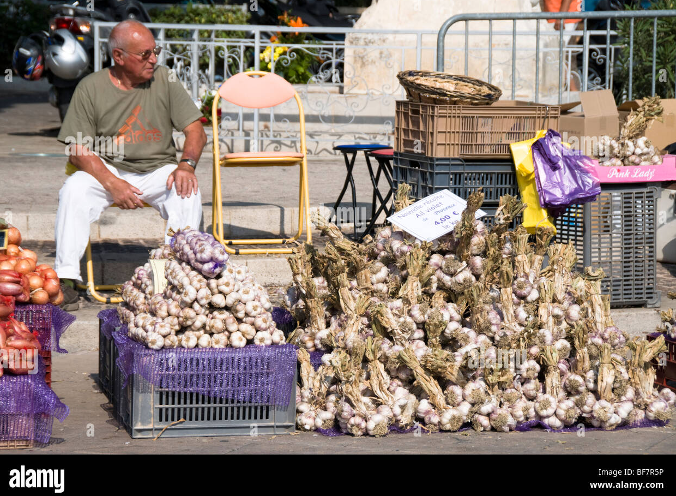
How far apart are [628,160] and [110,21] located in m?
14.3

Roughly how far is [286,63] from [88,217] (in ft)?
40.8

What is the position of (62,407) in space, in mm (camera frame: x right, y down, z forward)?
(-1071, 620, 7196)

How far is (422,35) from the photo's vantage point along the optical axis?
21.6m

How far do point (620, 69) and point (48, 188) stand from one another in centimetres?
747

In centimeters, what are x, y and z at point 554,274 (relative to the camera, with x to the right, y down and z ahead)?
(100, 12, 859)

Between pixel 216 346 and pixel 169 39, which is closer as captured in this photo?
pixel 216 346

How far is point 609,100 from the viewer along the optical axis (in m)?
11.9

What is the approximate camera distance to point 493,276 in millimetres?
8415

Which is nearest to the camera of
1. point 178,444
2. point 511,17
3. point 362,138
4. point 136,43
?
point 178,444

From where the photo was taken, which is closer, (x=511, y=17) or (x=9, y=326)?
(x=9, y=326)

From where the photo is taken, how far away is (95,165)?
412 inches

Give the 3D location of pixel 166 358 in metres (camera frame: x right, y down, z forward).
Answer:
(-0.67, 0.43, 7.20)

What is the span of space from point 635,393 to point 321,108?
45.4 ft

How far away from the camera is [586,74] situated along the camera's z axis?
14.2 meters

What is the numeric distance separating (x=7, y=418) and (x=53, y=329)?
43.3 inches

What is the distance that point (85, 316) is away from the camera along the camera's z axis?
10445 millimetres

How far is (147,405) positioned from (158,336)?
0.96ft

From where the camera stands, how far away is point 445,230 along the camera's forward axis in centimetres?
834

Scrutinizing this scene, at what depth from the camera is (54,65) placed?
21.6 m

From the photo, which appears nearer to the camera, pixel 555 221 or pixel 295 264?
pixel 295 264

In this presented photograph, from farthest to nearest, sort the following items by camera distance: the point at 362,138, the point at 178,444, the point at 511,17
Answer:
the point at 362,138 > the point at 511,17 > the point at 178,444

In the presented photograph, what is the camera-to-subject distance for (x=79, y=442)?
24.0ft
